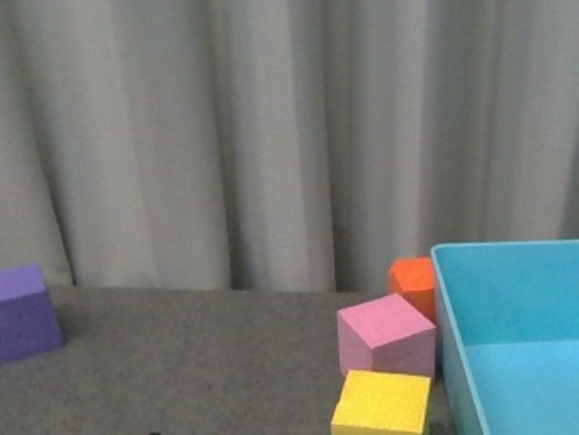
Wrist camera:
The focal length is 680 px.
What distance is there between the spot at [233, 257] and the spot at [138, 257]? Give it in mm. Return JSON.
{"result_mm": 98}

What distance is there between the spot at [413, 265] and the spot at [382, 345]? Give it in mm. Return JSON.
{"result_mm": 140}

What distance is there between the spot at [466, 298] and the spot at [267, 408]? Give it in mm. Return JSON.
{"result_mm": 198}

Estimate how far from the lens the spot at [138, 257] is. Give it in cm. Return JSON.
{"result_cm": 73.4}

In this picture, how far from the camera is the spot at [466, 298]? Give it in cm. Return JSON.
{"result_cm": 58.3}

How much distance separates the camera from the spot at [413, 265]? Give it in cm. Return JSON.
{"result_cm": 62.5}

